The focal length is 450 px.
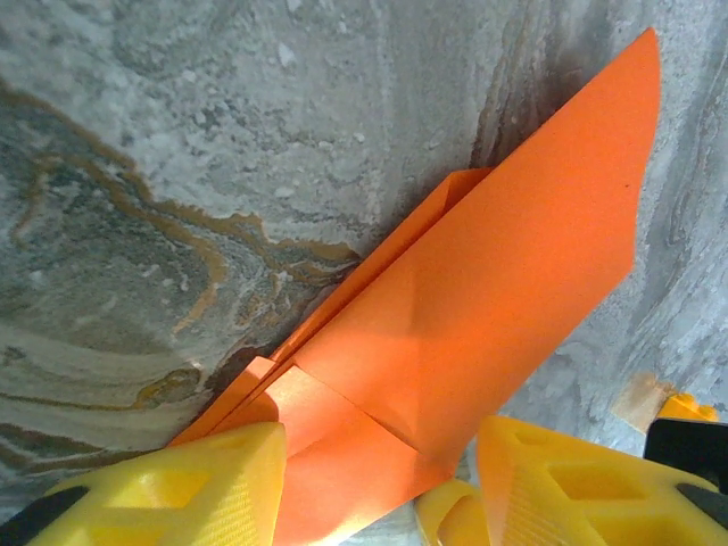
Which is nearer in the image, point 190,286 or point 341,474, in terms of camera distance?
point 190,286

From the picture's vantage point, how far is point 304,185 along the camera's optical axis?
0.070m

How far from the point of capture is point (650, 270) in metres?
0.190

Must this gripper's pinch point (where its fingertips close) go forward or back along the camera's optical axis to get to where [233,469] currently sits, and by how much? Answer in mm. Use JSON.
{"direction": "back", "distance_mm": 24}

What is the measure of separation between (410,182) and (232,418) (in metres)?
0.054

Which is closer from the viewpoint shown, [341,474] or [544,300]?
[341,474]

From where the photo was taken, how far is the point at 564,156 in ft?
0.341

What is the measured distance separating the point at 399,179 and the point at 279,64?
30mm

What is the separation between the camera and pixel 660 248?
18.6 centimetres

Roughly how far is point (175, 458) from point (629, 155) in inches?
5.19

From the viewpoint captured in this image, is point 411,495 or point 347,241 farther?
point 411,495

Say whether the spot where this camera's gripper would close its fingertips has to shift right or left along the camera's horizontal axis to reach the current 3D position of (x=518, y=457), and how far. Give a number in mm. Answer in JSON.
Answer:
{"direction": "right", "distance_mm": 22}

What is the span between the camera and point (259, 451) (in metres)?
0.077

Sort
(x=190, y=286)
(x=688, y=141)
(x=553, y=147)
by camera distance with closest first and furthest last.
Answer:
(x=190, y=286) < (x=553, y=147) < (x=688, y=141)

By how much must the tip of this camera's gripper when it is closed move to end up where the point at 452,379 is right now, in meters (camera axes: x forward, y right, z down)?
(0.027, 0.021, -0.007)

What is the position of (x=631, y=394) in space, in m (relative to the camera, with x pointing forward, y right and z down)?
(0.275, 0.163, 0.075)

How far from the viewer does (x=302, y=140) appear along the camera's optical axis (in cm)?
6.6

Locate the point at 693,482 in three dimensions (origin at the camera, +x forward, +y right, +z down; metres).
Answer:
(0.063, 0.046, 0.030)

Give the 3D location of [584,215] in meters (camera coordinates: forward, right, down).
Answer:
(0.124, 0.060, -0.016)

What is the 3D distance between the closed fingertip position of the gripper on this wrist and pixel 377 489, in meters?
0.039

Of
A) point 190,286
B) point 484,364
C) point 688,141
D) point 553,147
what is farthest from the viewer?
point 688,141

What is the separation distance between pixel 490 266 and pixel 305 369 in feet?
0.164

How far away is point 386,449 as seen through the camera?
116 mm

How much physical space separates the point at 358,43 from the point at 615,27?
0.071m

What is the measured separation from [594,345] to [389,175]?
15.1 cm

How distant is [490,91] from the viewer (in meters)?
0.085

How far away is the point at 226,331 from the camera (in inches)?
2.89
